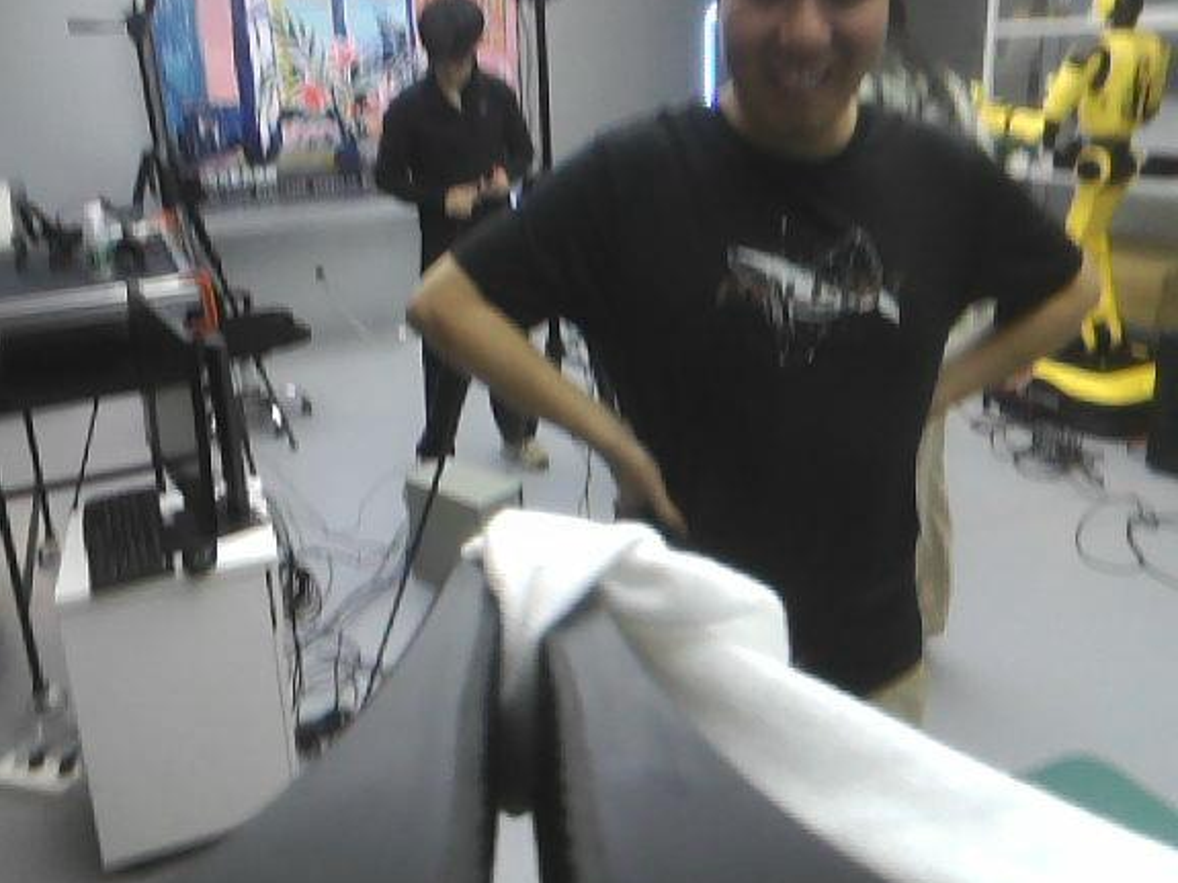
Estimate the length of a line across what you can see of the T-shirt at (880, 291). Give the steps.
True size ≈ 44.7 cm
Endpoints: (665, 472), (1010, 183)
Size in pixels = sqrt((1010 - 665)^2 + (472 - 183)^2) = 450 px
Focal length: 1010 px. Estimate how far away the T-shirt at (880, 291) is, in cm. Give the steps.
Depth = focal length * true size / size in pixels = 1010 * 44.7 / 450 = 100.3 cm
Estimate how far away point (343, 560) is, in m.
3.083
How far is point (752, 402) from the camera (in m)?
1.004
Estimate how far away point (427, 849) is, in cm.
6.4
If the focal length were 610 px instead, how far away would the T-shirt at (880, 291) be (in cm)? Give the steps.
Depth = focal length * true size / size in pixels = 610 * 44.7 / 450 = 60.6 cm
